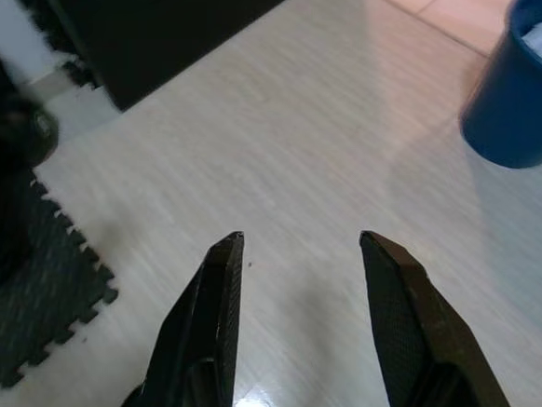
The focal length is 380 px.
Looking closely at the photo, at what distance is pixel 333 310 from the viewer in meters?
0.666

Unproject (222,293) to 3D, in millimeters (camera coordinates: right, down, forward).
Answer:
(-10, 19, 80)

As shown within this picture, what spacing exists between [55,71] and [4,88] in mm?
141

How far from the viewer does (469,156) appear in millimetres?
830

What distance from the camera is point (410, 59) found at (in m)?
0.949

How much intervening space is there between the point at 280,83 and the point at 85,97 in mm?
474

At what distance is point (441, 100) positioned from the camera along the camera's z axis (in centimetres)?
89.3

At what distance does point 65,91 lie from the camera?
2.999 ft

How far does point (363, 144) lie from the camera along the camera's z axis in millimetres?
835

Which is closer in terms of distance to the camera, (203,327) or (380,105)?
(203,327)

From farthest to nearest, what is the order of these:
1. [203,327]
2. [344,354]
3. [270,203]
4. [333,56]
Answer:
[333,56] > [270,203] > [344,354] > [203,327]

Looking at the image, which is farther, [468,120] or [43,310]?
[468,120]

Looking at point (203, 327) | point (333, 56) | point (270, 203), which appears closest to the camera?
point (203, 327)

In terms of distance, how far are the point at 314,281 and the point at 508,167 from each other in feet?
1.660

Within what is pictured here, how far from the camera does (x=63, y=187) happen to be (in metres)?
0.816

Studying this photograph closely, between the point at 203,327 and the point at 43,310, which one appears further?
the point at 43,310

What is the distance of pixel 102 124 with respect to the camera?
0.878 metres

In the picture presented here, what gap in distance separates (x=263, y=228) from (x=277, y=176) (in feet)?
0.403

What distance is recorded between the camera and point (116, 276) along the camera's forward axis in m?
0.708

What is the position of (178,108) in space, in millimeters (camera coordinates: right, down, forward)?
(-219, -225, 890)

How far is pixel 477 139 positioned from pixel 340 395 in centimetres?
60.2

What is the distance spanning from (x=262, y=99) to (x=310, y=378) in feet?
1.990

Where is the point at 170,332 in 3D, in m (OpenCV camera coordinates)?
(-0.020, 0.025, 0.074)
